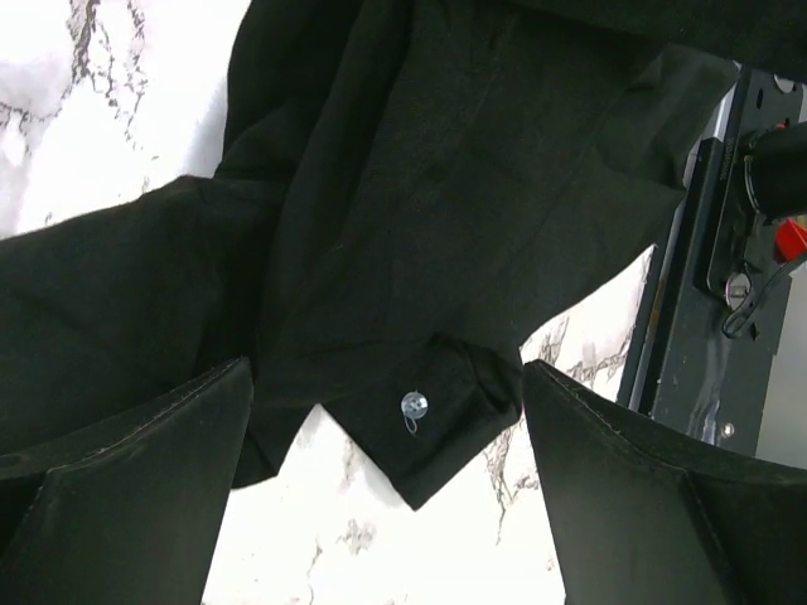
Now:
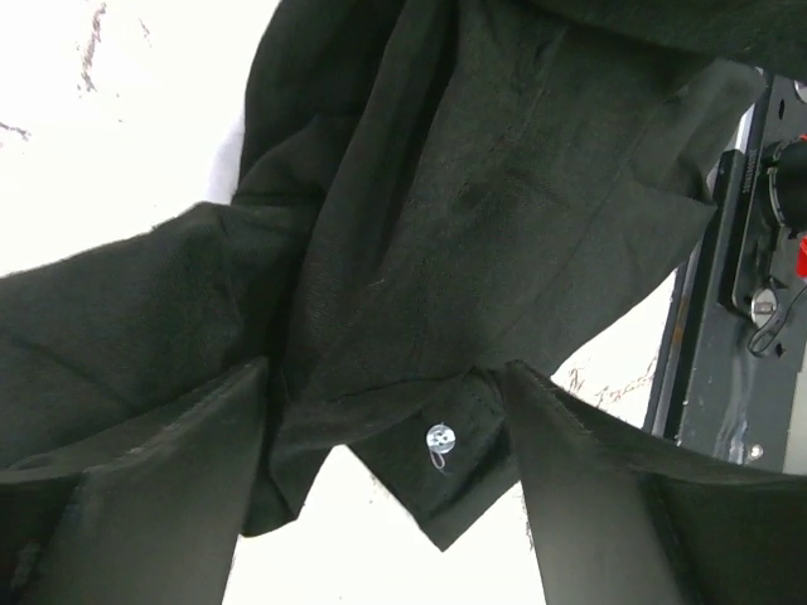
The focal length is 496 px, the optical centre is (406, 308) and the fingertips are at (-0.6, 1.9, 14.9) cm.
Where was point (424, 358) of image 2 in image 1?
[389, 322]
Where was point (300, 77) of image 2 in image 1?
[276, 59]
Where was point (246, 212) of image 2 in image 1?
[224, 184]
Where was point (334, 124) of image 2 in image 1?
[309, 105]
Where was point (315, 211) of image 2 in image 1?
[287, 184]
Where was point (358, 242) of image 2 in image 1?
[329, 211]
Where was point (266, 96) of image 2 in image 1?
[247, 77]
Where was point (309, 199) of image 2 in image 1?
[283, 174]
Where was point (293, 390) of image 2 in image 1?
[265, 345]
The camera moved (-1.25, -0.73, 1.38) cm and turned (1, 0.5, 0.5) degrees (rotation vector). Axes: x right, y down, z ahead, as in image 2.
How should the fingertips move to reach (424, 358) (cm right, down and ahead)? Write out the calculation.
In image 1: (389, 322)
Lens distortion: small
Without the rotation = (389, 322) rotated by (-1, -0.5, -0.5) degrees = (385, 331)
Shift in x = 385 - 424 = -39 px
Pixels from centre = 385 - 406 = -21 px
Depth = (focal length * move right - pixels from centre * move ahead) / shift = (496 * (-1.25) - (-21) * 1.38) / (-39) = (-620 - (-28.98)) / (-39) = -591.02 / (-39) = 15.2 cm
Right of the camera = (x - centre x) * depth / focal length = (424 - 406) * 15.2 / 496 = 0.6 cm
Down from the camera = (y - centre y) * depth / focal length = (358 - 308) * 15.2 / 496 = 1.5 cm
From the fingertips = (right, down, depth) - fingertips = (0.6, 1.5, 15.2) - (-0.6, 1.9, 14.9) = (1.2, -0.4, 0.3) cm
Between the fingers? yes
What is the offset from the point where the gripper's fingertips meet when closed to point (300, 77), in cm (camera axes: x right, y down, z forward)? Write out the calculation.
In image 1: (276, 59)
Lens distortion: small
Without the rotation = (276, 59) rotated by (-1, -0.5, -0.5) degrees = (270, 70)
Shift in x = 270 - 300 = -30 px
Pixels from centre = 270 - 406 = -136 px
Depth = (focal length * move right - pixels from centre * move ahead) / shift = (496 * (-1.25) - (-136) * 1.38) / (-30) = (-620 - (-187.68)) / (-30) = -432.32 / (-30) = 14.4 cm
Right of the camera = (x - centre x) * depth / focal length = (300 - 406) * 14.4 / 496 = -3.1 cm
Down from the camera = (y - centre y) * depth / focal length = (77 - 308) * 14.4 / 496 = -6.7 cm
From the fingertips = (right, down, depth) - fingertips = (-3.1, -6.7, 14.4) - (-0.6, 1.9, 14.9) = (-2.5, -8.6, -0.5) cm
Between the fingers? no
